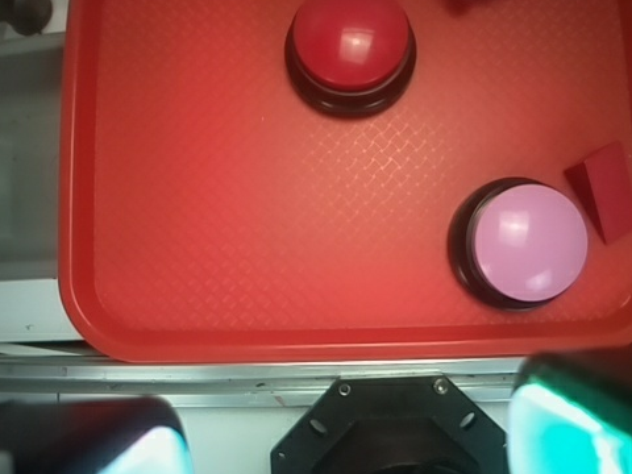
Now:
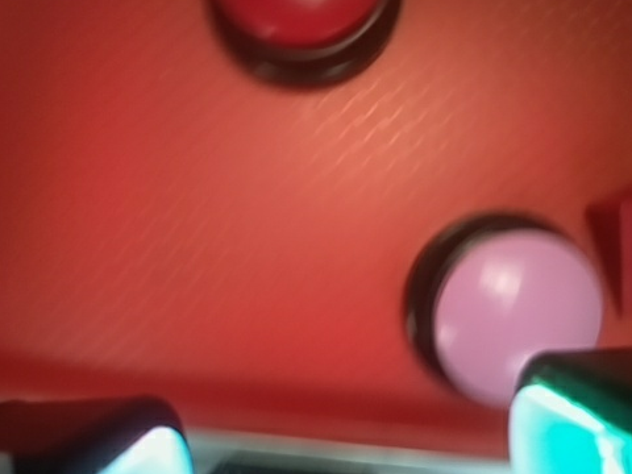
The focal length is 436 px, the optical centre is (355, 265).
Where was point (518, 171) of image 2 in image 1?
[511, 153]
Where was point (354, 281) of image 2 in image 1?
[410, 242]
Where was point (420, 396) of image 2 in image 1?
[469, 320]
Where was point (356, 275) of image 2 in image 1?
[410, 238]
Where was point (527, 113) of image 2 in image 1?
[510, 114]
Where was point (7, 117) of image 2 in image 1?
[152, 161]
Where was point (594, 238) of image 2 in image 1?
[574, 191]
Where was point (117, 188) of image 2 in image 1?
[238, 200]
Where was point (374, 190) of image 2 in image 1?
[415, 178]
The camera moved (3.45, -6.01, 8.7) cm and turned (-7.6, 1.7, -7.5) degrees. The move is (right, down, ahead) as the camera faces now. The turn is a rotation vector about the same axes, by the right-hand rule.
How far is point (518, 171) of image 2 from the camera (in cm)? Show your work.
Same point in image 1: (511, 153)
Lens distortion: small
Corrected for the turn = (511, 153) rotated by (7.6, -1.7, 7.5) degrees = (520, 112)
Shift in y = 112 - 171 = -59 px
Pixels from centre = 112 - 265 = -153 px
Depth = (focal length * move down - pixels from centre * move ahead) / shift = (436 * (-6.01) - (-153) * 8.7) / (-59) = (-2620.36 - (-1331.1)) / (-59) = -1289.26 / (-59) = 21.9 cm
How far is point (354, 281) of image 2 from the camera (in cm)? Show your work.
Same point in image 1: (410, 242)
Lens distortion: small
Corrected for the turn = (410, 242) rotated by (7.6, -1.7, 7.5) degrees = (404, 190)
Shift in y = 190 - 281 = -91 px
Pixels from centre = 190 - 265 = -75 px
Depth = (focal length * move down - pixels from centre * move ahead) / shift = (436 * (-6.01) - (-75) * 8.7) / (-91) = (-2620.36 - (-652.5)) / (-91) = -1967.86 / (-91) = 21.6 cm
